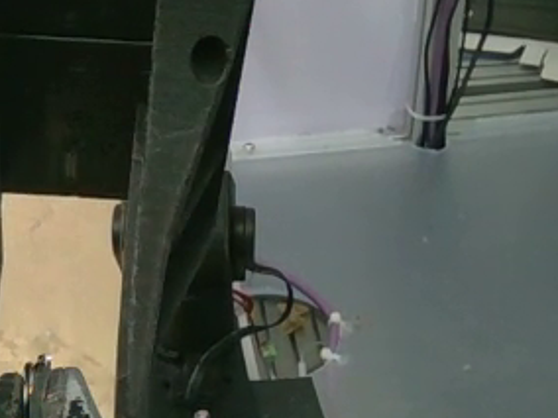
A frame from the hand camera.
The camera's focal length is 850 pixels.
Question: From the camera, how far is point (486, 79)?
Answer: ~97.2 cm.

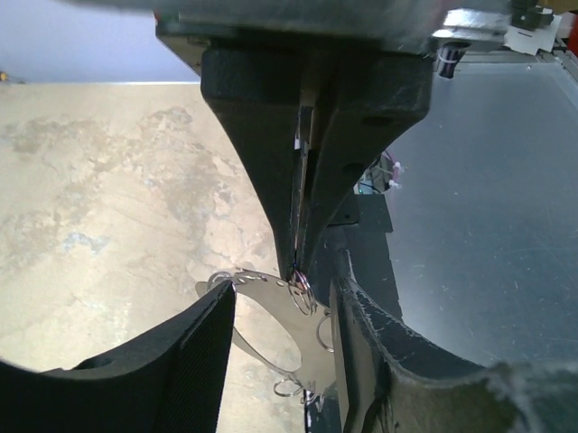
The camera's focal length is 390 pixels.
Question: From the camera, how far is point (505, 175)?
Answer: ~55.8 cm.

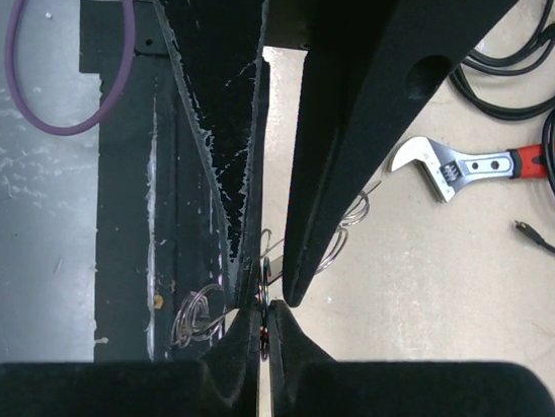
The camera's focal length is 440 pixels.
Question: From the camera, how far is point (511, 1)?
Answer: ~6.6 cm.

